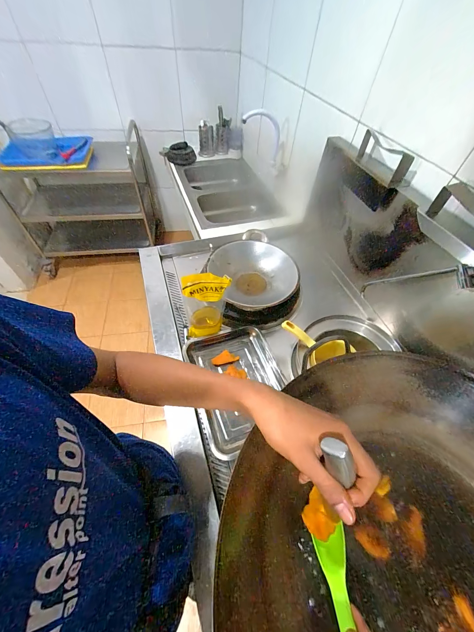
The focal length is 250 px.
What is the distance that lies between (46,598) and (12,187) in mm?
1918

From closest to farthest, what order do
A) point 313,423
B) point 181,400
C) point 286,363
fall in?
point 313,423, point 181,400, point 286,363

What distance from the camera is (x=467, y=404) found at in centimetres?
53.3

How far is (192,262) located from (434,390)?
2.898 ft

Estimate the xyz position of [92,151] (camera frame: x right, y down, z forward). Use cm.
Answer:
(-79.1, -90.2, 139.5)

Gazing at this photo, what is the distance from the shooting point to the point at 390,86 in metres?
0.73

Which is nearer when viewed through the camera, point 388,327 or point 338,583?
point 338,583

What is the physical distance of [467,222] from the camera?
585 mm

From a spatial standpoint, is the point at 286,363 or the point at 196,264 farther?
the point at 196,264

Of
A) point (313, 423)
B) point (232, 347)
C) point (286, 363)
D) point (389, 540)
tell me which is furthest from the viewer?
point (286, 363)

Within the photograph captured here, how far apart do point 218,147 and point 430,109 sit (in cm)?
125.0

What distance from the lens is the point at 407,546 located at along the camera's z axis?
0.47m

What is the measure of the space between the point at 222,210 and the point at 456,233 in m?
1.19

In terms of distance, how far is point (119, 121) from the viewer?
1.46 meters

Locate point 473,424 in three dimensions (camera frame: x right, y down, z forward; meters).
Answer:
(0.494, 0.227, 0.532)

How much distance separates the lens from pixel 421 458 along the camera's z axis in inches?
21.95

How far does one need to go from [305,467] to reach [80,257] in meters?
1.98

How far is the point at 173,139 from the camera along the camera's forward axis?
1523 mm

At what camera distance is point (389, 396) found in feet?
1.85

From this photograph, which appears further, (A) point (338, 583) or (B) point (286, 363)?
(B) point (286, 363)

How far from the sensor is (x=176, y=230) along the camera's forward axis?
6.994ft

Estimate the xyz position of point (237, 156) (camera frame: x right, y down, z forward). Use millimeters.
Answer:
(4, -1052, 1676)

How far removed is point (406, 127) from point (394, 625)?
1241 millimetres
